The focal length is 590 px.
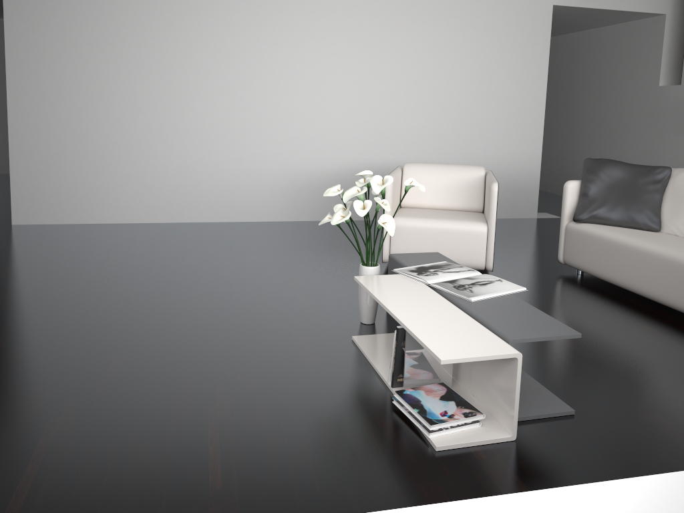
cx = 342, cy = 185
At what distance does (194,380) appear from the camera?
7.79 ft

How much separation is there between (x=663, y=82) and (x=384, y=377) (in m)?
5.72

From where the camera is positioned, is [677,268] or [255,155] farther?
[255,155]

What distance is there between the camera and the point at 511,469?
72.7 inches

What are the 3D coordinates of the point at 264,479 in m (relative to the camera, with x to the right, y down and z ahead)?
(-0.23, 0.88, 1.75)

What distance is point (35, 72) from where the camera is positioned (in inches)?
201

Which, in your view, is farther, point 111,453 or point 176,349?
point 176,349

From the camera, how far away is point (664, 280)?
130 inches

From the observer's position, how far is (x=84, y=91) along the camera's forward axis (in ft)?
17.1

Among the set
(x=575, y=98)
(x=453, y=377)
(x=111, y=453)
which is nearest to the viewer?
(x=111, y=453)

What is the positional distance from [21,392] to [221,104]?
3.62 m

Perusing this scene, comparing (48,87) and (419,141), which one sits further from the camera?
(419,141)

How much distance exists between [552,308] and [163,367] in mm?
2181

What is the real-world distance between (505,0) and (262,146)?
9.53ft

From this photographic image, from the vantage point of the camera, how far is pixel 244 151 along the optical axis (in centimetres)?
561

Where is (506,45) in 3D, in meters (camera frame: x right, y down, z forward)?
(1.70, -1.46, 6.08)

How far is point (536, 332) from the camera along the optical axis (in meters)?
2.15

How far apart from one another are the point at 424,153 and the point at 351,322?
3240mm

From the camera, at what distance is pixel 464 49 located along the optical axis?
599 centimetres

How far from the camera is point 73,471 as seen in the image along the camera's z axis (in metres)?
1.77

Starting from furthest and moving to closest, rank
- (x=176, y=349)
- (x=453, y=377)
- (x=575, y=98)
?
(x=575, y=98), (x=176, y=349), (x=453, y=377)

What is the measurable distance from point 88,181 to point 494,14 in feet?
14.0

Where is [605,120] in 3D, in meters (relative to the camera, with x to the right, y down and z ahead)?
(3.34, -0.83, 7.45)
